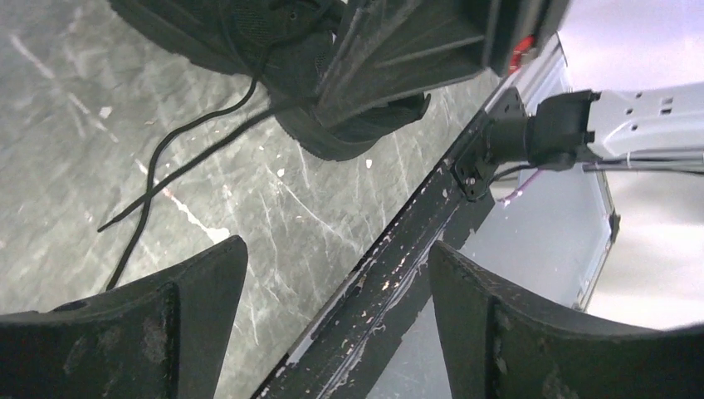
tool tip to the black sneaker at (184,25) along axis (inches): 6.4
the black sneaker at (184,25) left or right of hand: left
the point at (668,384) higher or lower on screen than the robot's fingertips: lower
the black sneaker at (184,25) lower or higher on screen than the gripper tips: higher
